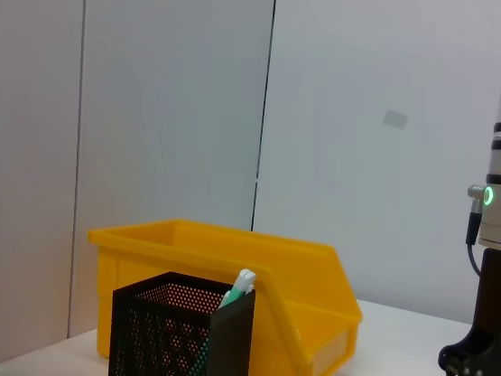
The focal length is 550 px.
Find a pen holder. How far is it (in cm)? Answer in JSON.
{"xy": [179, 348], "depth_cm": 33.5}
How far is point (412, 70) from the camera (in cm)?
77.6
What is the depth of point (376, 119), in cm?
80.0
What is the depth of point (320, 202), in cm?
84.3
